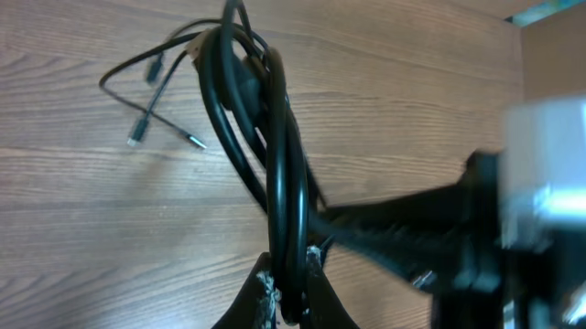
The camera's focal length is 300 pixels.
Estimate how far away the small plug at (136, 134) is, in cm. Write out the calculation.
Real size ≈ 4.8 cm
Opposite edges: (132, 146), (145, 116)
Apparent size = √((145 - 132)² + (146 - 116)²) = 33 px
Distance = focal length · real size / apparent size = 300 · 4.8 / 33 = 43.6 cm
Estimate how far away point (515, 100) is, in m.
0.80
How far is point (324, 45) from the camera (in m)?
0.56
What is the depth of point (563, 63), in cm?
74.3
